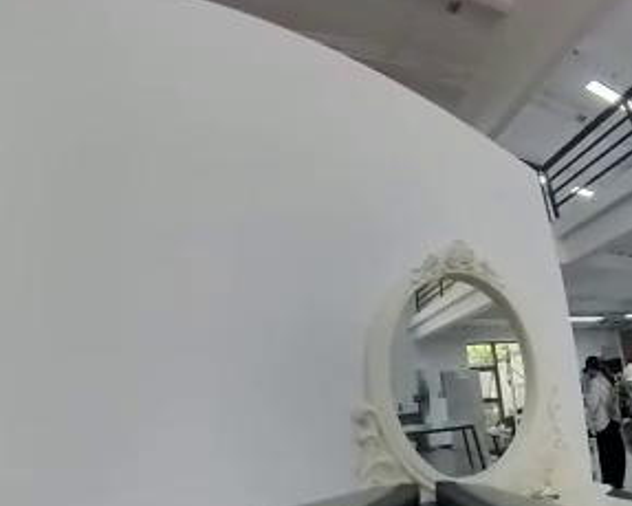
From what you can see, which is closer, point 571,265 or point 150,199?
point 150,199

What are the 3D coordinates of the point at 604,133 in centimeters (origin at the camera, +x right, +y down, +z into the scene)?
(315.5, -161.3, 291.8)

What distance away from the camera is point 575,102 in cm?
435.5

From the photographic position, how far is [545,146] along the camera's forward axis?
203.30 inches

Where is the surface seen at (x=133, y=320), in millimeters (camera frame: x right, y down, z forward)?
(-446, 143, 799)

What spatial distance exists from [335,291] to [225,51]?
37.90 inches

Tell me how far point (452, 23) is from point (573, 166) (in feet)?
8.474

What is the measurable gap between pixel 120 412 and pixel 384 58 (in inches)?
211.88

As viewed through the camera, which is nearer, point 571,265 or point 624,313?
point 571,265

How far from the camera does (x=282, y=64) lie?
3.898 ft

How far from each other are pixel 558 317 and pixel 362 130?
0.916 meters

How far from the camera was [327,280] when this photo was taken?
2.870ft

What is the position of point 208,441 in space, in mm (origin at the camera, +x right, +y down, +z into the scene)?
(-268, 409, 700)

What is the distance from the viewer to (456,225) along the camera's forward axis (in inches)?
39.19

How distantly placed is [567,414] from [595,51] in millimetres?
5494

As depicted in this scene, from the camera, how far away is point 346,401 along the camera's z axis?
75.4 cm

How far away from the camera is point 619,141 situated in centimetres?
249.3

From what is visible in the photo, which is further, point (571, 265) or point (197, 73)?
point (571, 265)

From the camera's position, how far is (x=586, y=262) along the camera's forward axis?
3092mm

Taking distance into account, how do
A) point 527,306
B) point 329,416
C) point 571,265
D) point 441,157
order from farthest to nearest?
point 571,265 → point 441,157 → point 527,306 → point 329,416

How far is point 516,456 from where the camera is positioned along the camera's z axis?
684 millimetres

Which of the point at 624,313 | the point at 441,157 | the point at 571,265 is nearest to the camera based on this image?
the point at 441,157

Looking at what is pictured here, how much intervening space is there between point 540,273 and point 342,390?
0.788 metres
